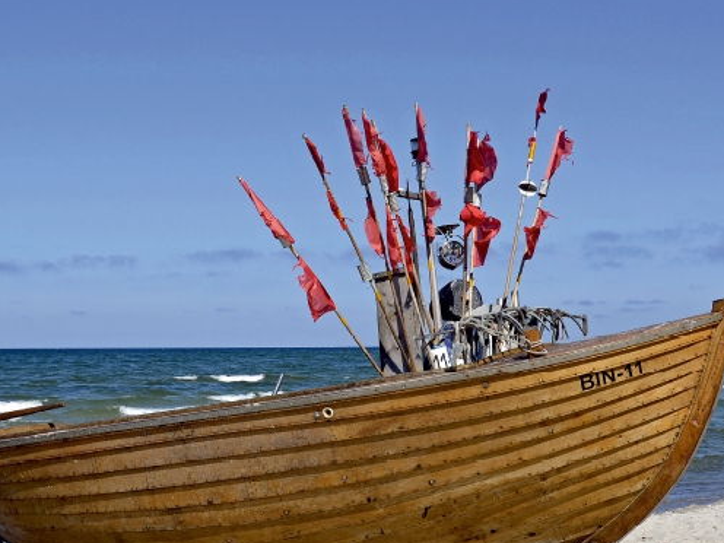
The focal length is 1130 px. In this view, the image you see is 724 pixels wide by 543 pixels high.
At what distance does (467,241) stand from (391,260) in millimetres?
572

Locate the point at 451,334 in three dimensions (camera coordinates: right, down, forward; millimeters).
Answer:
(619, 438, 7761)

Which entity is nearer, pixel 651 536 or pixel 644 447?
pixel 644 447

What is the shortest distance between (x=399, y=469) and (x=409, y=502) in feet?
0.81

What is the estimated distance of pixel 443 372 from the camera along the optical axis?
6.39 m

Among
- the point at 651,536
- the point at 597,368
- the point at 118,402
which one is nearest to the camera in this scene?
the point at 597,368

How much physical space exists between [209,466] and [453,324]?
71.2 inches

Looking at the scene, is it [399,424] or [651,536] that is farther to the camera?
[651,536]

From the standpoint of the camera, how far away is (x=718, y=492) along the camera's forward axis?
46.3 feet

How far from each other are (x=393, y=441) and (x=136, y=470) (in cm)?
169

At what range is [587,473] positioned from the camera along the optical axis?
6.64 metres

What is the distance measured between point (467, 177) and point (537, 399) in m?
2.57

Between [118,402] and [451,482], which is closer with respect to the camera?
[451,482]

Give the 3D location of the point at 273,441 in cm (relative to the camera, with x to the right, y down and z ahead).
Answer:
(-52, 101, 667)

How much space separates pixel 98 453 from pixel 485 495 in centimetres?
244

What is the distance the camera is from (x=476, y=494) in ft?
21.7

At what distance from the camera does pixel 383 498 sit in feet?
21.9

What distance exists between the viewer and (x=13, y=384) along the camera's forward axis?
134 feet

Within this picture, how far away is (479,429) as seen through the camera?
6.45 m

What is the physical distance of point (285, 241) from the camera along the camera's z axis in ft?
27.0

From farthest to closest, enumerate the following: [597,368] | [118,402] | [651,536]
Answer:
1. [118,402]
2. [651,536]
3. [597,368]

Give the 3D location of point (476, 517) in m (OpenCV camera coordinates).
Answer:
(0.69, 1.47, 6.74)

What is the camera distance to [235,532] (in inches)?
276
